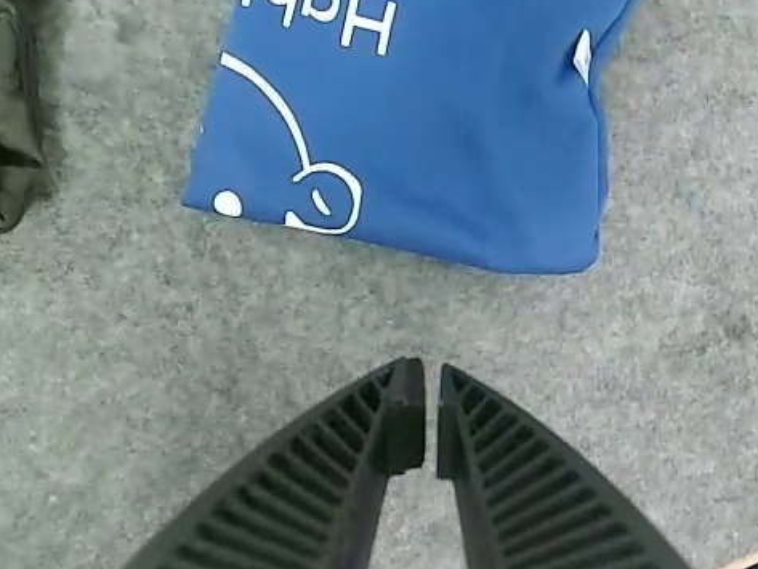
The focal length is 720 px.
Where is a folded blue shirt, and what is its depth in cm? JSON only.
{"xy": [428, 55], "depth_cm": 26.5}
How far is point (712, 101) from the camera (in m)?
0.315
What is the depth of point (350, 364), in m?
0.284
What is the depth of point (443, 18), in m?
0.264
